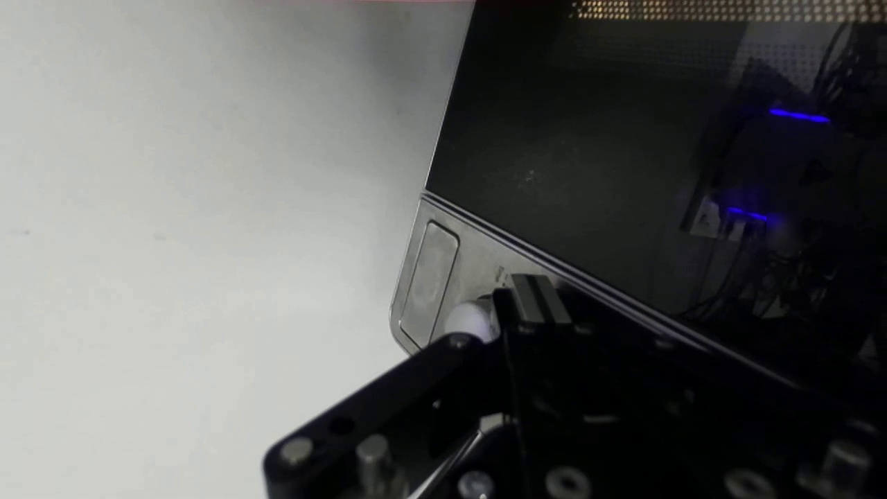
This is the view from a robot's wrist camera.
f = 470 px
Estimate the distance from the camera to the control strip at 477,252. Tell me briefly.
It's 203 millimeters away.

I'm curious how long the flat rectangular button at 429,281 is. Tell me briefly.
Roughly 58 millimeters.

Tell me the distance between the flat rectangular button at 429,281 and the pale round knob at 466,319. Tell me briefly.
Just about 44 millimeters.

